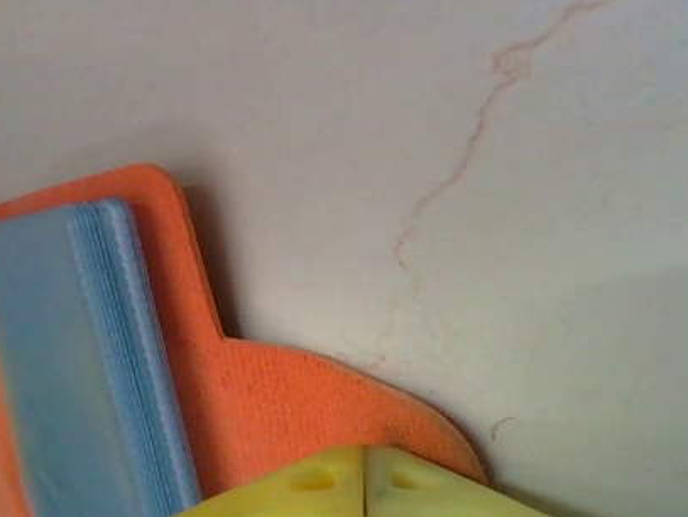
How far into the scene is pixel (146, 404), counting from the camera?

4.2 inches, roughly.

How far is pixel (296, 326) to pixel (51, 66)?

About 3.0 inches, straight-line.

Pixel (296, 326) — depth?

4.1 inches.

Give me the range from the camera to pixel (414, 232).

Estimated at 3.4 inches.

Quick one: pixel (264, 53) or pixel (56, 495), which is farther out from the camera?

pixel (56, 495)

Could you check if pixel (51, 66) is closer to the camera than 12 inches? Answer yes or no.

Yes

Camera-to-pixel (403, 115) range?

Approximately 3.3 inches.

